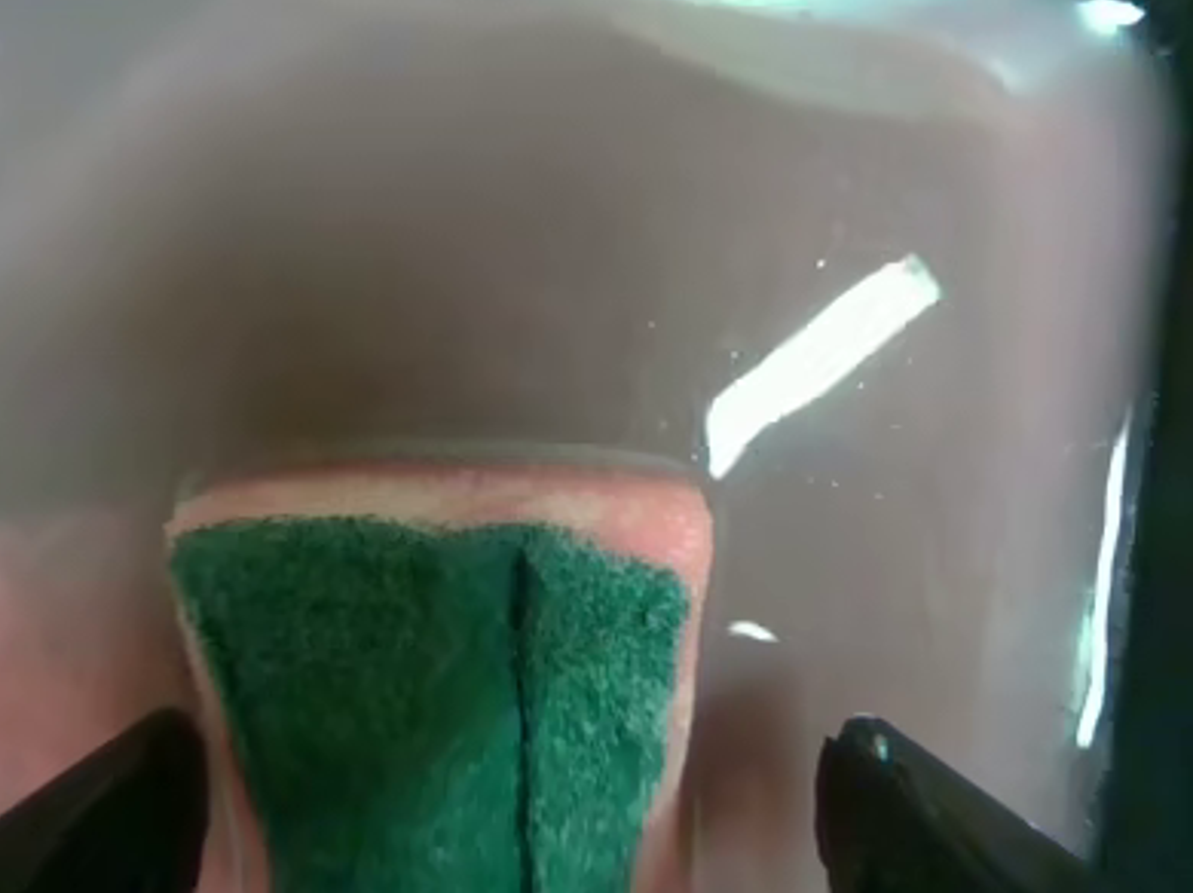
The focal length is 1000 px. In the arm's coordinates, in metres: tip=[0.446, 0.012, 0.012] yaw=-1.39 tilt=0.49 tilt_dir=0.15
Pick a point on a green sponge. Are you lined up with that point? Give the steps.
Green sponge: pixel (423, 686)
Going straight down, the gripper lands at: (506, 763)
Error right in the image: about -0.007 m
Error up in the image: about 0.011 m
Image right, in the arm's axes = (cos(yaw), sin(yaw)) = (cos(-1.39), sin(-1.39)) = (0.180, -0.984)
Image up, in the arm's axes = (-sin(yaw), cos(yaw)) = (0.984, 0.180)
Move = error right * image right + error up * image up = -0.007 * (0.180, -0.984) + 0.011 * (0.984, 0.180) = (0.010, 0.009) m
Goal = tip + move = (0.446, 0.012) + (0.010, 0.009) = (0.456, 0.021) m
Distance to move = sqrt(0.010^2 + 0.009^2) = 0.013 m
Lined up (within 0.02 m)? 0.013 < 0.02, so yes
